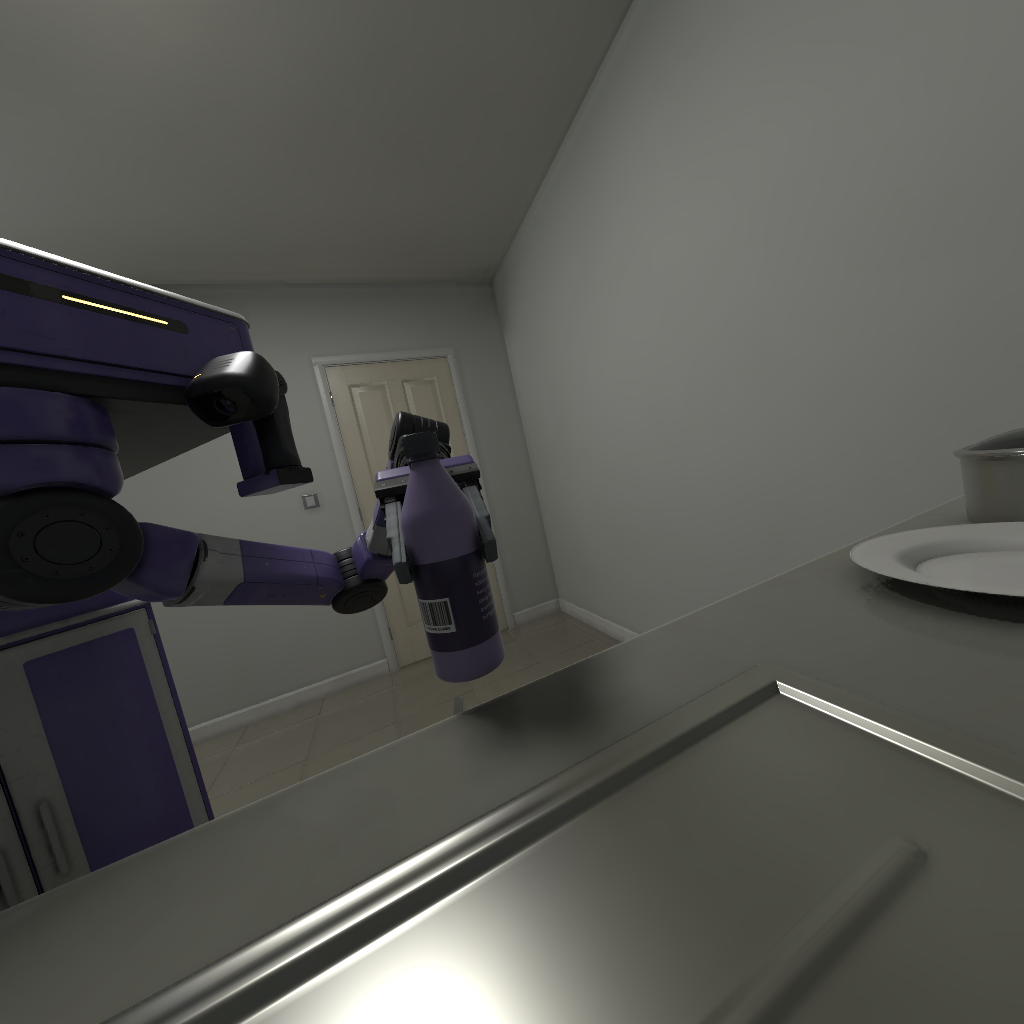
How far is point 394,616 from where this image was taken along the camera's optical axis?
2378 millimetres

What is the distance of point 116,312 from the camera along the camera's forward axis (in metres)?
0.408

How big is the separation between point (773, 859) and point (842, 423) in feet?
3.729

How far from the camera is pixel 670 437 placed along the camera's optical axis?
57.24 inches

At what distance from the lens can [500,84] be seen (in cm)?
134.9

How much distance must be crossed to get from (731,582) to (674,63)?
1.694 meters

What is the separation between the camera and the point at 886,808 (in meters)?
0.168

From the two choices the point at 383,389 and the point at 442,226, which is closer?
the point at 442,226

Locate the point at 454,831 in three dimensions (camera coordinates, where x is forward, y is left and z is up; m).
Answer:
(0.197, 0.031, -0.175)

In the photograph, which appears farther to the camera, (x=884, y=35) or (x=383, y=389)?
(x=383, y=389)

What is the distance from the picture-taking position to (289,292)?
7.135ft

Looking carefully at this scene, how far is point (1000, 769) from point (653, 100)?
183.0 cm

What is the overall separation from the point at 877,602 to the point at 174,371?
2.670ft

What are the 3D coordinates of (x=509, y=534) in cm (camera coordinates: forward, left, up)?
(266.3, 1.8, -16.6)

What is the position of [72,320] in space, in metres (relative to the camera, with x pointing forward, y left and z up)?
(0.376, 0.458, 0.200)

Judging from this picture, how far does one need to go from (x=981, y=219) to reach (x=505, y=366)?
2.255m

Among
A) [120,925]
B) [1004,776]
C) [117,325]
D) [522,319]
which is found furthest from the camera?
[522,319]

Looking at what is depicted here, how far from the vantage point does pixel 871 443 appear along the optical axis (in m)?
0.888

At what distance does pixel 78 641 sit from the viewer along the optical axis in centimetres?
72.1

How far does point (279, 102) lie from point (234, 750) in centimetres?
279.4

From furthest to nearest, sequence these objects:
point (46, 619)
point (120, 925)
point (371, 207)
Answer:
point (371, 207), point (46, 619), point (120, 925)

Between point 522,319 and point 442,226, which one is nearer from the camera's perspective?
point 442,226

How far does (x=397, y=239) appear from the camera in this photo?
2.011 metres
